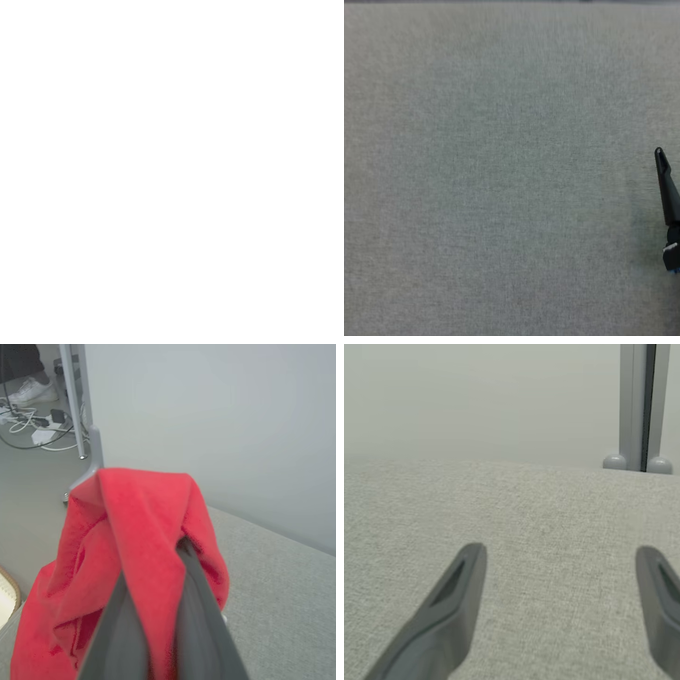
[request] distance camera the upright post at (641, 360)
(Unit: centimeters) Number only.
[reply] 51
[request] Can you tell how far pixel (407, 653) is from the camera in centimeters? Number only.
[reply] 7
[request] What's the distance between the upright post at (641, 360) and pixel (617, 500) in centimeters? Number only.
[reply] 34
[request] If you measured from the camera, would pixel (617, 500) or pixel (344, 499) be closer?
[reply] pixel (617, 500)
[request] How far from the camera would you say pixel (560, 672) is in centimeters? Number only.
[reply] 15
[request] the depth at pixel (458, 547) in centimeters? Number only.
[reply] 23
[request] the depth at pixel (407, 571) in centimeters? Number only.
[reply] 22
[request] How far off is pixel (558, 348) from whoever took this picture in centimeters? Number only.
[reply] 55
